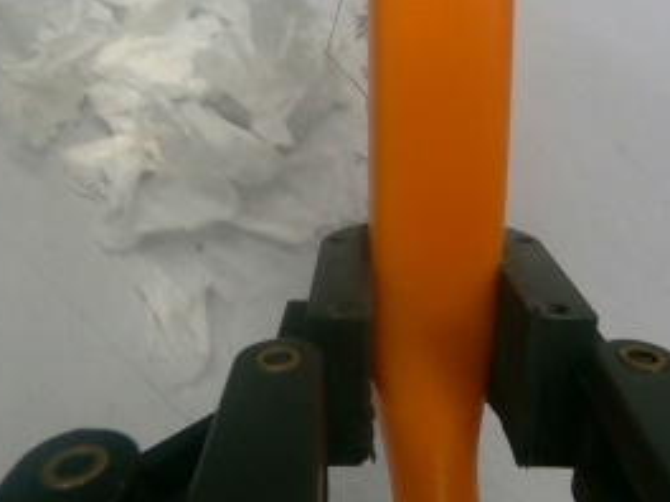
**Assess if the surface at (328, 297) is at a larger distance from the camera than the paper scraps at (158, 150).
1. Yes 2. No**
2.

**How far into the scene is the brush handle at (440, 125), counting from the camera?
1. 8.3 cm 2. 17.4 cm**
1.

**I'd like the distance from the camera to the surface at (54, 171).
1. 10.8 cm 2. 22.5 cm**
2.

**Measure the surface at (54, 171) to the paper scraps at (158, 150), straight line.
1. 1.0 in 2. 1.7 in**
2.

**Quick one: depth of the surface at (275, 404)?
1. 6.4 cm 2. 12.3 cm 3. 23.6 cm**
1.

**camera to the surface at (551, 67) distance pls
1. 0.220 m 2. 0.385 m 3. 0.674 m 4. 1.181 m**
1.

